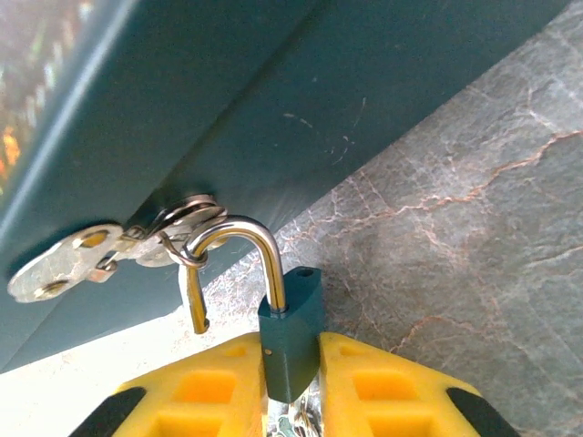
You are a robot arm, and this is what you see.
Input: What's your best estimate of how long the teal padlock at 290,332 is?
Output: I make the teal padlock at 290,332 about 31mm.
